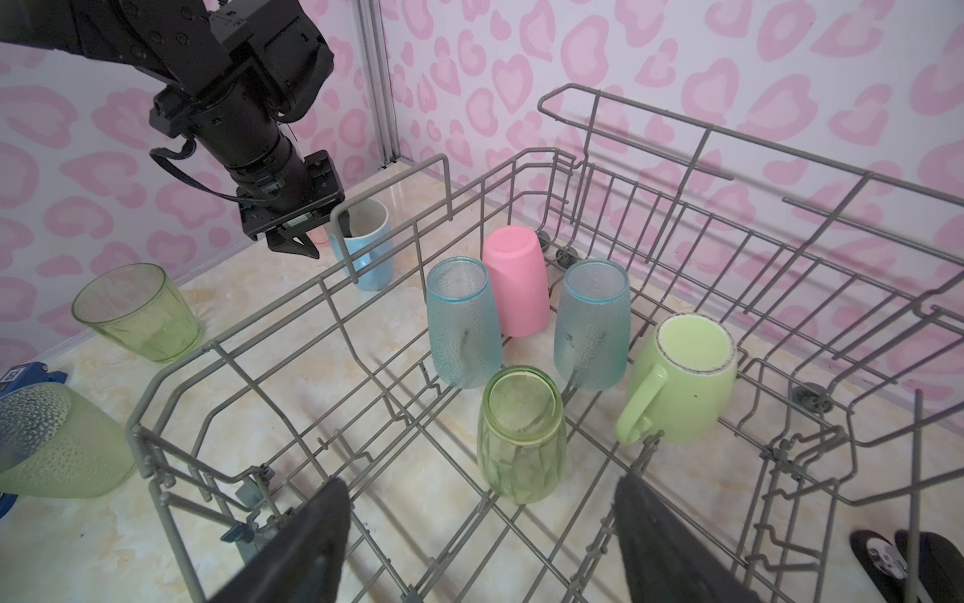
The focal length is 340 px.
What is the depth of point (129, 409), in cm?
38.0
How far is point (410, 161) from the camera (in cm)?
76.5
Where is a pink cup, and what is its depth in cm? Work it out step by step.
Position in the image: (516, 287)
Opposite edges: (504, 226), (534, 333)
Size in the image = √((534 − 504)² + (333 − 226)²) = 111 px
Actual size ≈ 12.2 cm
Distance = focal length × actual size ÷ size in the image = 340 × 12.2 ÷ 111 = 37.4 cm
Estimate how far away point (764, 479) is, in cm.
35.4
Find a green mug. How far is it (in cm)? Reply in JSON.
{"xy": [683, 386], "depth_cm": 27.0}
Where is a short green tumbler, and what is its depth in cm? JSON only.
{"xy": [138, 313], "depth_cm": 35.2}
